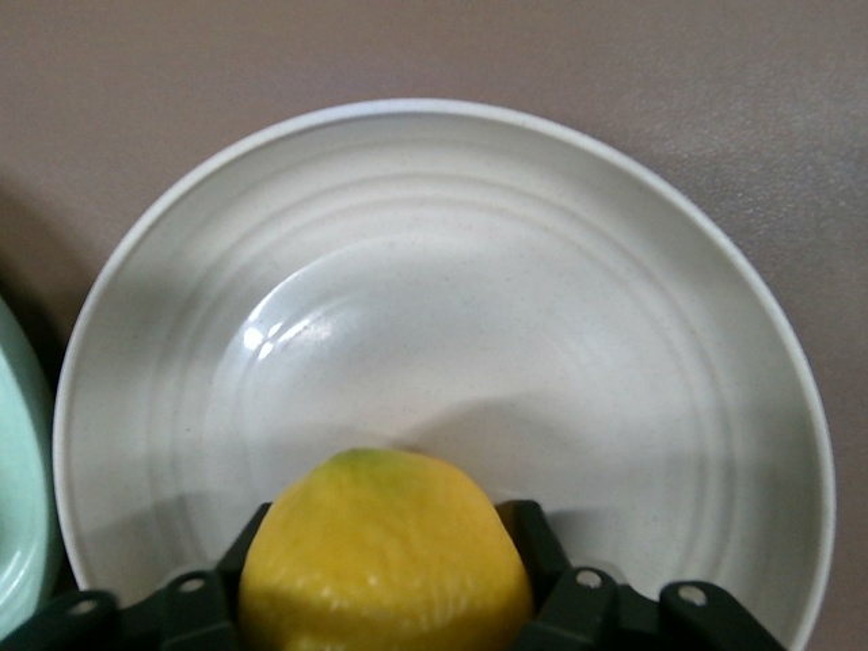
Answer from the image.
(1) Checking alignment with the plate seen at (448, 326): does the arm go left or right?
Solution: Right, judging by the image.
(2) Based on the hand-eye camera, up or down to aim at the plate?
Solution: Should be up.
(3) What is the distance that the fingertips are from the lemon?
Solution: Looks like 6.8 cm.
